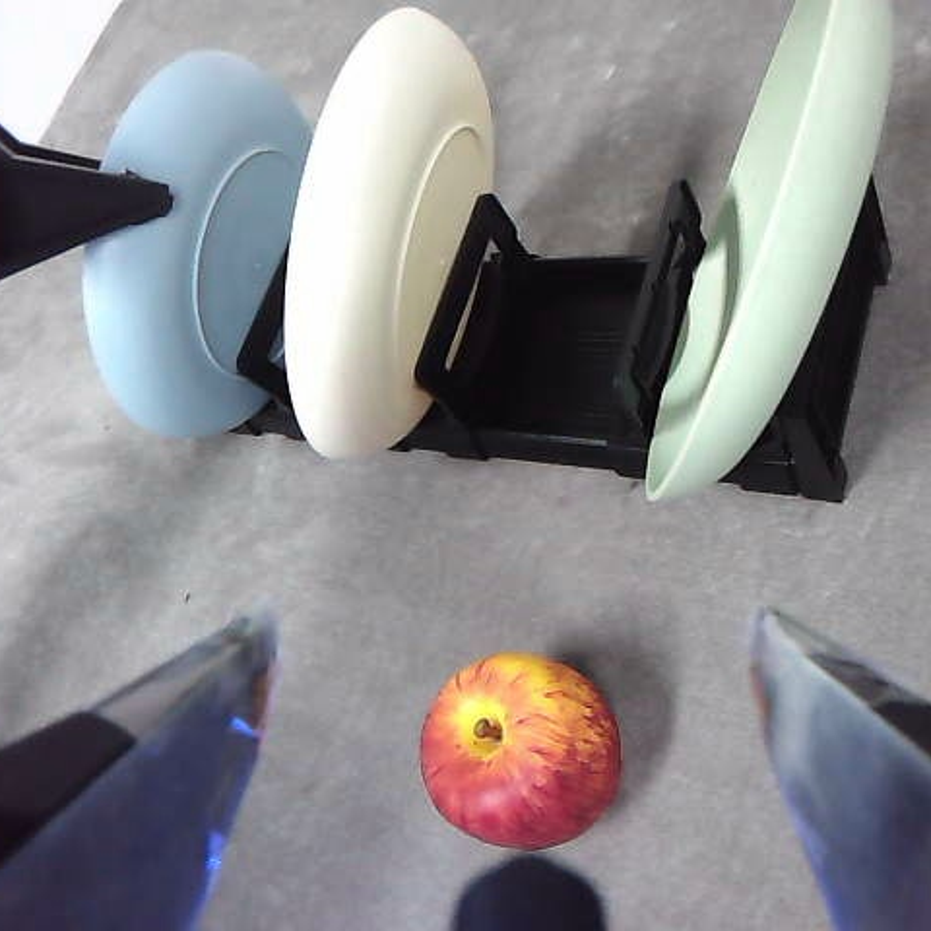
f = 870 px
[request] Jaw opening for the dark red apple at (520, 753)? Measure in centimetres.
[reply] 7.7
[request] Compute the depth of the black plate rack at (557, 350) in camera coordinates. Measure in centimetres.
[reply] 45.9
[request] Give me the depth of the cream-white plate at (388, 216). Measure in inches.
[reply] 12.7
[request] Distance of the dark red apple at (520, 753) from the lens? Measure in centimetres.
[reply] 31.2
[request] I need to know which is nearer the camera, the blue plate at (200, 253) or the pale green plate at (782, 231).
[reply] pale green plate
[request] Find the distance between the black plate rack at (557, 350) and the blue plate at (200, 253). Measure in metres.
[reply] 0.182
